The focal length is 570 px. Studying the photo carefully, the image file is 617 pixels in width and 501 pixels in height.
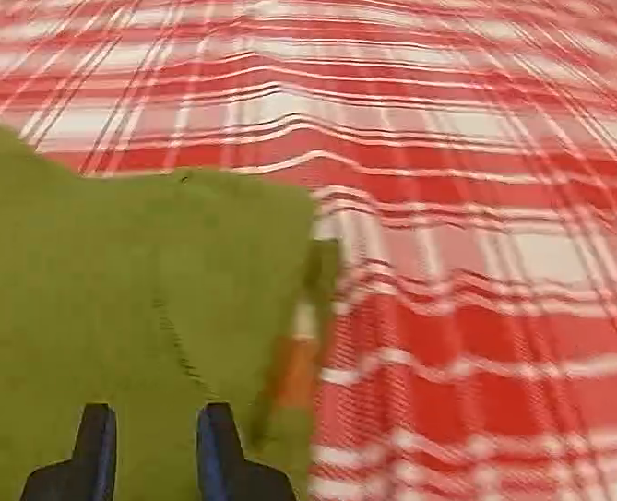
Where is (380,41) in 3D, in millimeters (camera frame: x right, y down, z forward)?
(89, -227, 594)

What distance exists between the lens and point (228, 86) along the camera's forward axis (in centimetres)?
46.1

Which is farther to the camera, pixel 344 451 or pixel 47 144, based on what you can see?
pixel 47 144

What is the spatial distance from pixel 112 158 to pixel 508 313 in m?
0.26

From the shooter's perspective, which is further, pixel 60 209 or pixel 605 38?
pixel 605 38

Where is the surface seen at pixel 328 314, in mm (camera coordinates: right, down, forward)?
(9, 28, 249)

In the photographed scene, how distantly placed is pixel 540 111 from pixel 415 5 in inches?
14.64

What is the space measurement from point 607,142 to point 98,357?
0.44 metres

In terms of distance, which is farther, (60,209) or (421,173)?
(421,173)

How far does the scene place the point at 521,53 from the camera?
0.62 metres

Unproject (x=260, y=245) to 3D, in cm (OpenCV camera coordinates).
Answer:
(-2.0, -0.2, 23.6)

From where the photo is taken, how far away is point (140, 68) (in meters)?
0.50

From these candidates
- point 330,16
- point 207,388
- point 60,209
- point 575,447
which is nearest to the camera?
point 207,388

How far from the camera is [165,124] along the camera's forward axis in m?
0.40

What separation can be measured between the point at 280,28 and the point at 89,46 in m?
0.21

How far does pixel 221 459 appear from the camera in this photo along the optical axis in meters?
0.10

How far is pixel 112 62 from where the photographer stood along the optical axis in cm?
51.4

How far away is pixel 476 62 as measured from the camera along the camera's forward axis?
563 mm

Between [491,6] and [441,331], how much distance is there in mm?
748

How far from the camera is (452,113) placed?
1.473 feet

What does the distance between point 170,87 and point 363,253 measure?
0.27 m

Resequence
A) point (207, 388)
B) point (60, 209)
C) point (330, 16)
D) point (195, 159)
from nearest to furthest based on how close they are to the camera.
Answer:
point (207, 388) < point (60, 209) < point (195, 159) < point (330, 16)

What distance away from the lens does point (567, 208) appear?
1.146 ft
